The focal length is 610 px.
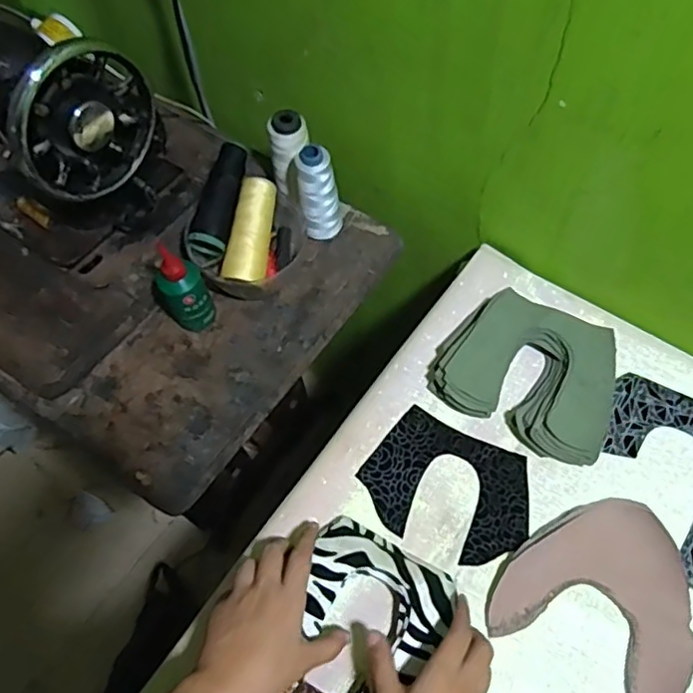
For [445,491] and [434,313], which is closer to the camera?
[445,491]

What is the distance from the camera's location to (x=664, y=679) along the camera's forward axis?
1.517ft

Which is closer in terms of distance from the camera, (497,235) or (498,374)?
(498,374)

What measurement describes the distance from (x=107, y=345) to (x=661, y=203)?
0.54 m

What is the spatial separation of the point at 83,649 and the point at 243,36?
1.11 meters

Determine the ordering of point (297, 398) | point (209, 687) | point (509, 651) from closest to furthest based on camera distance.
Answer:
point (209, 687), point (509, 651), point (297, 398)

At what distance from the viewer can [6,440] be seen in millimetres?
1365

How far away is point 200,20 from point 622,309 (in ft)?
1.84

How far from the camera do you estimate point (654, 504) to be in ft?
1.77

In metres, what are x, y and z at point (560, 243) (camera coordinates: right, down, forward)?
(0.216, -0.102, 0.600)

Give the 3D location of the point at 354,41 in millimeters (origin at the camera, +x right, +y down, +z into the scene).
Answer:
(11, -295, 611)

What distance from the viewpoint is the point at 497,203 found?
2.058 ft

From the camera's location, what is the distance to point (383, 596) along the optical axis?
1.728 feet

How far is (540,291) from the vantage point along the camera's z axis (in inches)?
25.25

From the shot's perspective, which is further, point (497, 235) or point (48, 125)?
point (497, 235)

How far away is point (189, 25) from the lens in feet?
2.37

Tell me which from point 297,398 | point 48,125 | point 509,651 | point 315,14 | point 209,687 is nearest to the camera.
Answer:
point 209,687

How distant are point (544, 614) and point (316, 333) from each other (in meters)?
0.35

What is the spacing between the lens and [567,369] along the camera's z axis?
580mm

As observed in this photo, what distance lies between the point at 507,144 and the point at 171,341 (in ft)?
1.28

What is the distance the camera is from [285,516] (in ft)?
1.82

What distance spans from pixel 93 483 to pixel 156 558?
20.6cm

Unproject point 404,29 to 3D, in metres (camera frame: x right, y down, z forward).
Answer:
(0.055, -0.285, 0.564)
